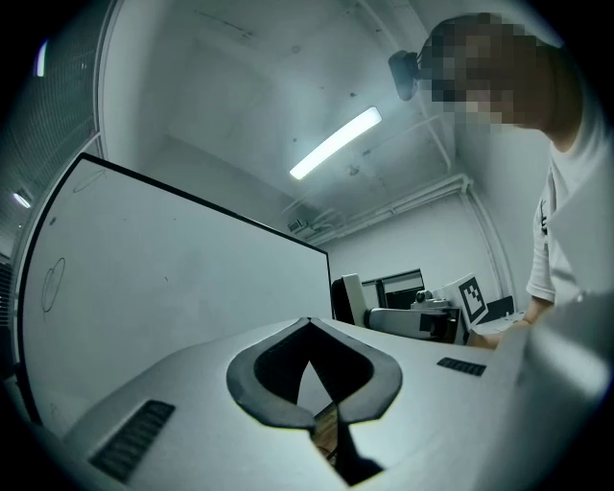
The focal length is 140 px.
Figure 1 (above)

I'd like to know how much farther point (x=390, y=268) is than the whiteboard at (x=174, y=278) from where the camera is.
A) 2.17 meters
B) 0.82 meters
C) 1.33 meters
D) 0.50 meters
A
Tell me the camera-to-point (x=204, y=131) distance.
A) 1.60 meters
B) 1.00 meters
A
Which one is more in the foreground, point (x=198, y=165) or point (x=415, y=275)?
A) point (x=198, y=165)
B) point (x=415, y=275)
A
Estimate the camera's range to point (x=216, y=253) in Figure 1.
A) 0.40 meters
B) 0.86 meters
A
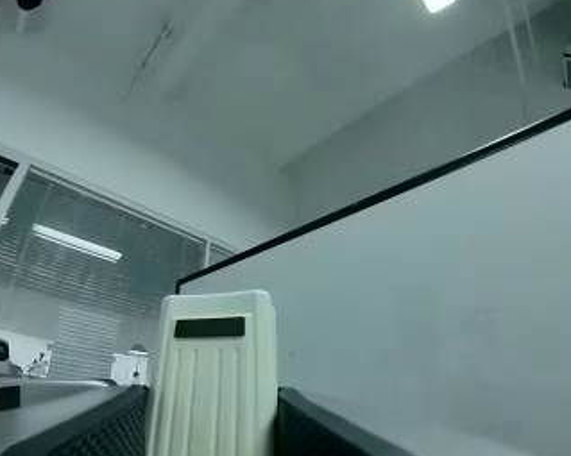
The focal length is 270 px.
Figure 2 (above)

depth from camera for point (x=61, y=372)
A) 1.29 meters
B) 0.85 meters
B
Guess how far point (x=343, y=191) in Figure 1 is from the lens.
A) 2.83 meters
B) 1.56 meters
A
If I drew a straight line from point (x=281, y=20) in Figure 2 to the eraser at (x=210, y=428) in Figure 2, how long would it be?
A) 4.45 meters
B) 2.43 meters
B
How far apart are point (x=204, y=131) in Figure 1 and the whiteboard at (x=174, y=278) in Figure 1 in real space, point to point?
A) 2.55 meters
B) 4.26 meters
A
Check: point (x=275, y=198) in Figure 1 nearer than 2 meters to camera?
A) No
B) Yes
A
